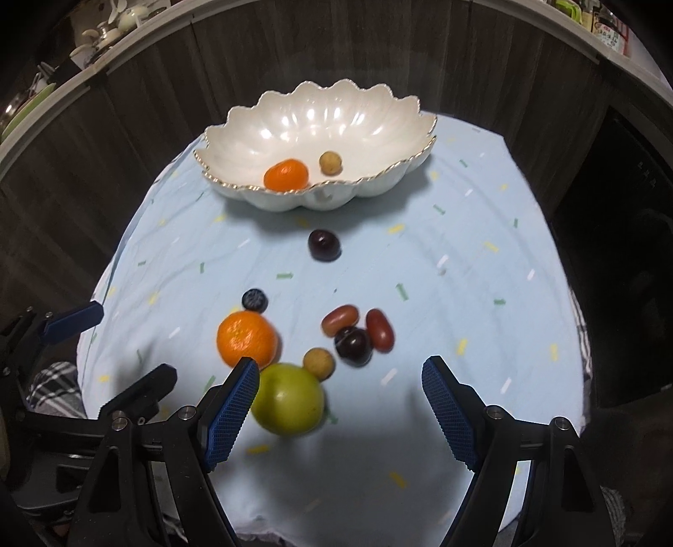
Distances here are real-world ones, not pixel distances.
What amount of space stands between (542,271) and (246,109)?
1.422 ft

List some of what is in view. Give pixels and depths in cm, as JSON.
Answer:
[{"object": "mandarin", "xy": [286, 174], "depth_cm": 23.4}, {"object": "white scalloped bowl", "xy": [358, 122], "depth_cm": 32.2}, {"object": "small tan fruit", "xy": [330, 162], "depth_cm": 26.5}, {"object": "green apple", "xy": [288, 399], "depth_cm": 13.7}, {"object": "light blue patterned cloth", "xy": [483, 294], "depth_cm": 20.1}, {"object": "blueberry", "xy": [254, 300], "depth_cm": 20.4}]

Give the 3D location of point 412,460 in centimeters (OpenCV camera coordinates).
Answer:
(5.0, 11.6, 14.5)

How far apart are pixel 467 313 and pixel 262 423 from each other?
17.3 cm

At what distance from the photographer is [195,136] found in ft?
1.865

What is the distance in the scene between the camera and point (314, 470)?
14.7cm

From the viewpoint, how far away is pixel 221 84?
0.432 m

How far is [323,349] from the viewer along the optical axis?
177 millimetres

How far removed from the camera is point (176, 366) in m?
0.186

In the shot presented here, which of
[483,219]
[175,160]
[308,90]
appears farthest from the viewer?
[175,160]

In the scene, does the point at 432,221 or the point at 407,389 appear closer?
the point at 407,389

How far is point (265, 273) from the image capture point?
0.749ft

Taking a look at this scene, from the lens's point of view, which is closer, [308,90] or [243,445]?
[243,445]

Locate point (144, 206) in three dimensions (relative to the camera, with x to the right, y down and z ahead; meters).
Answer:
(-0.290, -0.124, 0.288)

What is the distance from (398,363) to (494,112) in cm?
62.0

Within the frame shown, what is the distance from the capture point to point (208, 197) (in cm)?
28.5

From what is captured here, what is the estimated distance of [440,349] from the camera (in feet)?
0.602

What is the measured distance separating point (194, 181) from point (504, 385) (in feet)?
1.418
